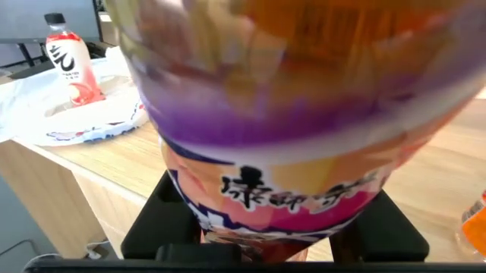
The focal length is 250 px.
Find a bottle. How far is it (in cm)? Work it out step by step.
Pixel: (66, 48)
Opposite edges: (54, 66), (87, 50)
Apparent size = sqrt((87 - 54)^2 + (66 - 50)^2) = 37 px
Physical size: about 6.5 cm
Distance from the camera = focal length * physical size / apparent size = 250 * 6.5 / 37 = 43.9 cm
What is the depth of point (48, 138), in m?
0.429
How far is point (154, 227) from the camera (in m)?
0.074
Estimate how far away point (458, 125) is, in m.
0.427
